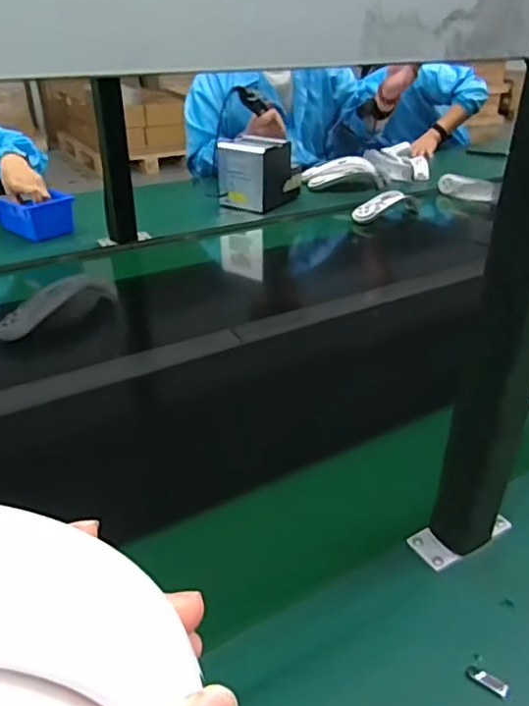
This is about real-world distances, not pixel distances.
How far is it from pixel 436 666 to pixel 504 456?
170 millimetres

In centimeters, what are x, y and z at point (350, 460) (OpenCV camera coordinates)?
(10.7, 13.2, 71.7)

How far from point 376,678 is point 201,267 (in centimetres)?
156.3

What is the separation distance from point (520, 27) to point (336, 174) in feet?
4.229

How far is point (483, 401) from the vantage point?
44.5cm

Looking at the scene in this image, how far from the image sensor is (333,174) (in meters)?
1.581

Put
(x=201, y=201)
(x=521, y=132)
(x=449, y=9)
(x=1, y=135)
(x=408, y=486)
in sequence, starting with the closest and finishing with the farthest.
(x=449, y=9)
(x=521, y=132)
(x=408, y=486)
(x=1, y=135)
(x=201, y=201)

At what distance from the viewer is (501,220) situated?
394mm

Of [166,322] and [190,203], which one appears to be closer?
[190,203]

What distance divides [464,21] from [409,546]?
42.5 centimetres

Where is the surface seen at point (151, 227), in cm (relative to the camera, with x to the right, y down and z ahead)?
(-31.6, -35.3, 165.4)

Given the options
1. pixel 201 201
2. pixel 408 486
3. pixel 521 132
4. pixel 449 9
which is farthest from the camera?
pixel 201 201

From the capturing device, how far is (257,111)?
147.7cm

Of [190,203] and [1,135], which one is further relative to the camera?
[190,203]

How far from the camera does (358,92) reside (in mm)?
1703

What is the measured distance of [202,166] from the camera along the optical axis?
1.705m

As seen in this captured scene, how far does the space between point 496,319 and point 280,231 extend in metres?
1.053

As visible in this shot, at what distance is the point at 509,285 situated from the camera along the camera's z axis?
40.0 cm

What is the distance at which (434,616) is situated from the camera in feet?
1.555

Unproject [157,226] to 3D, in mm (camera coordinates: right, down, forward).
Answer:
(-299, -356, 1652)

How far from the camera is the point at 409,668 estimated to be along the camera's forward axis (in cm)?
43.4

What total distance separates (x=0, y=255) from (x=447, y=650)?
3.898ft

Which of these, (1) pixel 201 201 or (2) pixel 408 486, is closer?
(2) pixel 408 486
